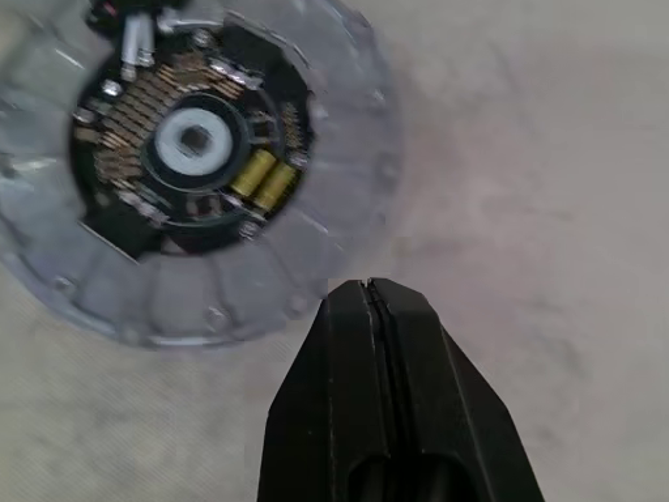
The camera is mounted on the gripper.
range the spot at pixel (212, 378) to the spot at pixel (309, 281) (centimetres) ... 4
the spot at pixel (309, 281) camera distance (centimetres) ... 15
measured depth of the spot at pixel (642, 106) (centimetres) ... 16
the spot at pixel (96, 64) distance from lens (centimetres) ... 14
